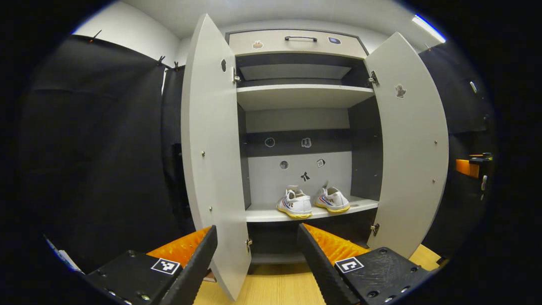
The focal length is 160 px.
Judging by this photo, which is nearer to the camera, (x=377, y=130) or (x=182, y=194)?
(x=377, y=130)

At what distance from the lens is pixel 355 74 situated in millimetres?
515

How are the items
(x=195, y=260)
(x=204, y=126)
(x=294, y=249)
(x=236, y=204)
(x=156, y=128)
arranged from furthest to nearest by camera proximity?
1. (x=156, y=128)
2. (x=294, y=249)
3. (x=236, y=204)
4. (x=204, y=126)
5. (x=195, y=260)

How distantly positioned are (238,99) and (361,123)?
0.495 meters

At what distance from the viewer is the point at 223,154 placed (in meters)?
0.327

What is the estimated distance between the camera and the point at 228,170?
14.01 inches

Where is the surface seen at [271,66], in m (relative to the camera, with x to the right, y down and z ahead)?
(0.008, -0.384, 0.546)

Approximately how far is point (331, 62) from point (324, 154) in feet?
1.524

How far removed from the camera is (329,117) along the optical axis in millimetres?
718

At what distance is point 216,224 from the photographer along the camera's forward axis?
24.8cm

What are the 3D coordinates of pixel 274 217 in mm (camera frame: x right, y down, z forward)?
(14, 234, 474)

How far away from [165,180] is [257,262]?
31.02 inches

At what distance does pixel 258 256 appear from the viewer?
0.523m

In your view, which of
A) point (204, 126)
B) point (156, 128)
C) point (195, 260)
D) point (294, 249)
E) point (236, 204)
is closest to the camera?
point (195, 260)

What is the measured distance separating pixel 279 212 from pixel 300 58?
2.050ft

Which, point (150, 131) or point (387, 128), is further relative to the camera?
point (150, 131)

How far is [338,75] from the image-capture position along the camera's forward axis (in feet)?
2.043

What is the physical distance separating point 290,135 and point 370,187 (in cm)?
43.3

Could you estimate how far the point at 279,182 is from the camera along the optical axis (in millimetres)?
733

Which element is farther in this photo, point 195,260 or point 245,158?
point 245,158

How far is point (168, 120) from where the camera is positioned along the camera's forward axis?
89.4 centimetres

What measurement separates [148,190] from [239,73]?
0.862 meters

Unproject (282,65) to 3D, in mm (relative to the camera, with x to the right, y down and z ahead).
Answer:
(51, -385, 538)
